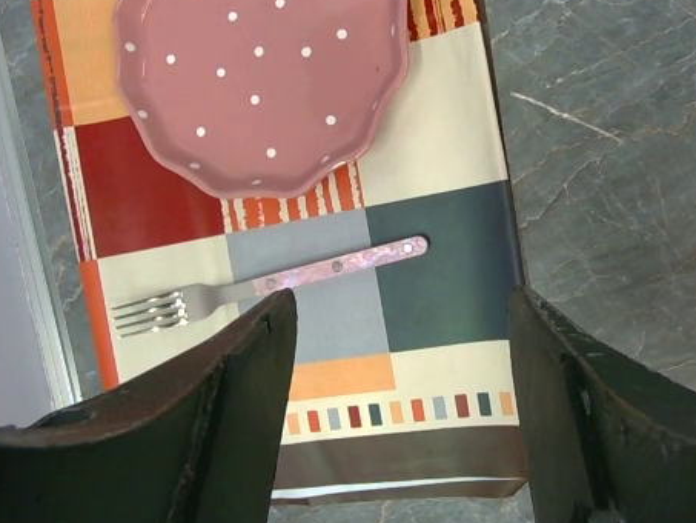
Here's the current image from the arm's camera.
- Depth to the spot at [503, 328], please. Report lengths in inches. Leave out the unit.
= 13.9
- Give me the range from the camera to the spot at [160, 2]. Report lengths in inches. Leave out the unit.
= 15.5
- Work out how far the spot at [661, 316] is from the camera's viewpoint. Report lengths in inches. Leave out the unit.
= 12.9
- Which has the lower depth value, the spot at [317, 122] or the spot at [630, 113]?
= spot at [630, 113]
